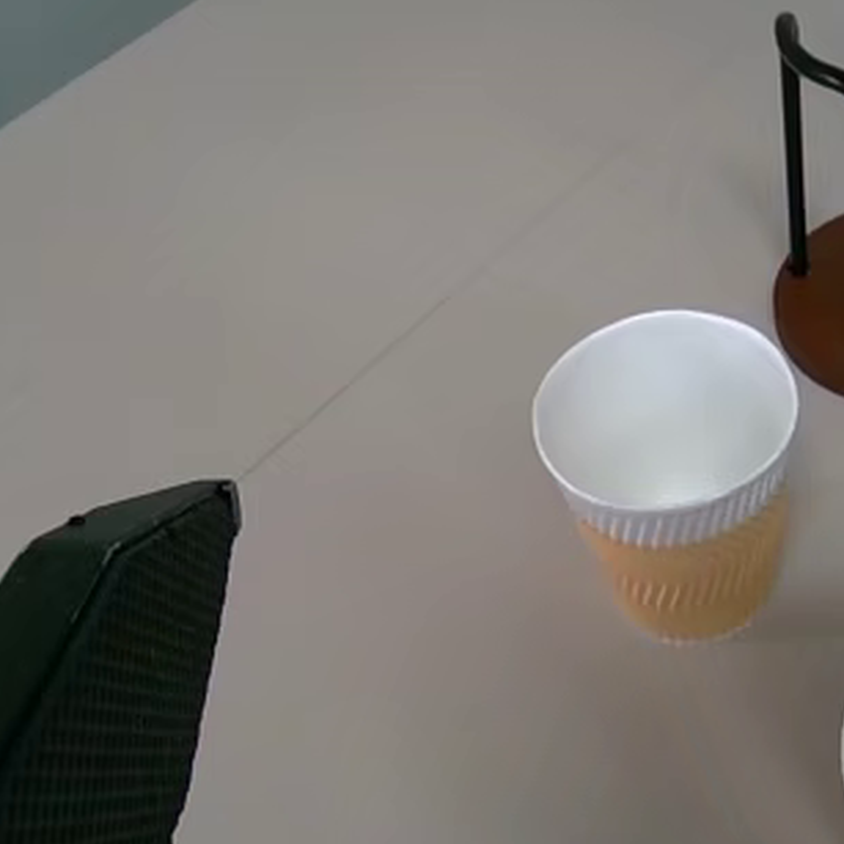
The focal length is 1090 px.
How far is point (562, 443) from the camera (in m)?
0.310
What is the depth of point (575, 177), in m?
0.519
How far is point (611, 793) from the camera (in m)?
0.323
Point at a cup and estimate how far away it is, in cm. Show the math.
Location: (666, 416)
Opposite edges: (618, 324), (765, 601)
Size in pixels = √((765 - 618)² + (601 - 324)²) = 314 px
True size ≈ 9.8 cm
Depth = focal length × true size / size in pixels = 1090 × 9.8 / 314 = 34.0 cm
